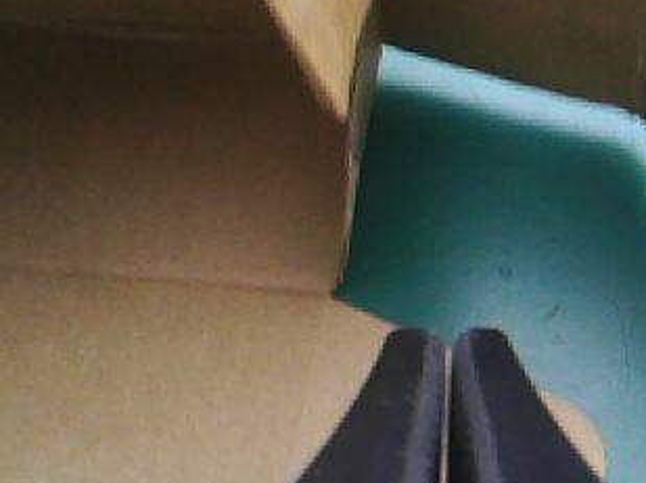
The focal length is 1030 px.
[request] What's the camera's distance to the surface at column 605, row 354? [cm]
[reply] 33.8cm.
[request] Give the depth of the box at column 40, row 222 relative to the camera. [cm]
[reply] 39.6cm.
[request] Estimate the distance between the camera and the surface at column 396, row 237. [cm]
[reply] 36.9cm.
[request] What's the depth of the surface at column 159, row 481 in this frame? [cm]
[reply] 34.6cm.
